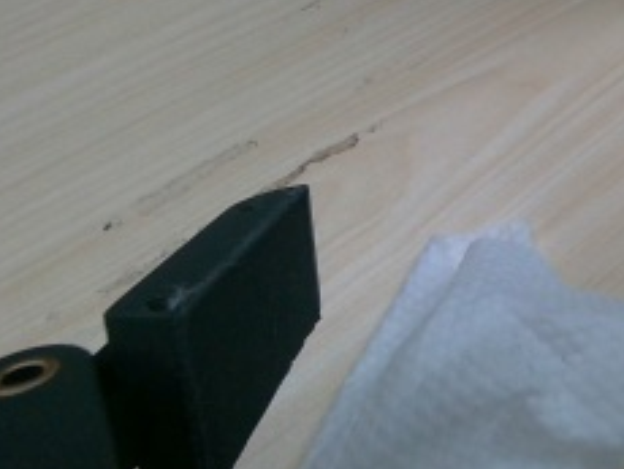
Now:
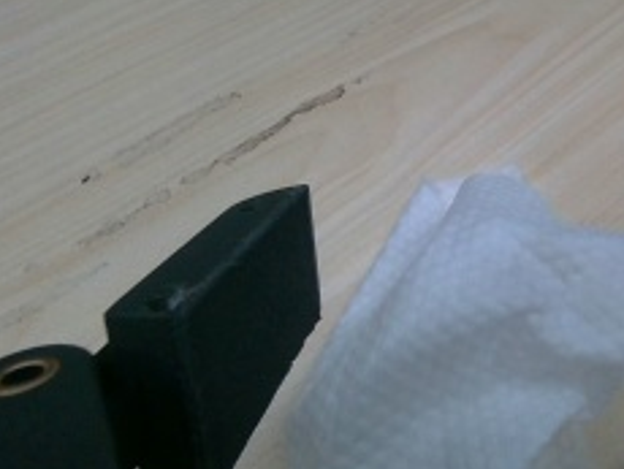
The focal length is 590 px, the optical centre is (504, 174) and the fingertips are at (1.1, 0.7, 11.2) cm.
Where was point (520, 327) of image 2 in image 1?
[518, 409]
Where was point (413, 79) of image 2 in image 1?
[426, 129]
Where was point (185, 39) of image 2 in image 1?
[206, 84]
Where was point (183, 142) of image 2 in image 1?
[201, 190]
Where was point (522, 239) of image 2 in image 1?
[522, 317]
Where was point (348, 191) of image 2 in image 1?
[359, 243]
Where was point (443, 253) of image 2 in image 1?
[445, 329]
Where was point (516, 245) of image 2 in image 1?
[517, 323]
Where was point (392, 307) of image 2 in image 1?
[393, 384]
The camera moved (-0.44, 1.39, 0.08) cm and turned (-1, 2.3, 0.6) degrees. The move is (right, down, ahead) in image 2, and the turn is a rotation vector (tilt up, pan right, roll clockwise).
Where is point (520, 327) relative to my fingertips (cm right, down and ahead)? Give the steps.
In image 1: (518, 409)
Lens distortion: small
Corrected for the turn = (518, 409) rotated by (1, -2.3, -0.6) degrees = (497, 397)
Shift in y = 397 - 327 = 70 px
Pixels from centre = 397 - 174 = 223 px
Depth = (focal length * move down - pixels from centre * move ahead) / shift = (590 * 1.39 - 223 * 0.08) / 70 = (820.1 - 17.84) / 70 = 802.26 / 70 = 11.5 cm
Right of the camera = (x - centre x) * depth / focal length = (520 - 504) * 11.5 / 590 = 0.3 cm
Down from the camera = (y - centre y) * depth / focal length = (327 - 174) * 11.5 / 590 = 3.0 cm
Offset = (right, down, depth) - fingertips = (0.3, 3.0, 11.5) - (1.1, 0.7, 11.2) = (-0.8, 2.3, 0.3) cm
Between the fingers? no
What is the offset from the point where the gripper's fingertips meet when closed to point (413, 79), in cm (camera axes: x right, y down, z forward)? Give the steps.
In image 1: (426, 129)
Lens distortion: small
Corrected for the turn = (426, 129) rotated by (1, -2.3, -0.6) degrees = (401, 119)
Shift in y = 119 - 79 = 40 px
Pixels from centre = 119 - 174 = -55 px
Depth = (focal length * move down - pixels from centre * move ahead) / shift = (590 * 1.39 - (-55) * 0.08) / 40 = (820.1 - (-4.4)) / 40 = 824.5 / 40 = 20.6 cm
Right of the camera = (x - centre x) * depth / focal length = (413 - 504) * 20.6 / 590 = -3.2 cm
Down from the camera = (y - centre y) * depth / focal length = (79 - 174) * 20.6 / 590 = -3.3 cm
Offset = (right, down, depth) - fingertips = (-3.2, -3.3, 20.6) - (1.1, 0.7, 11.2) = (-4.3, -4.0, 9.4) cm
Between the fingers? no
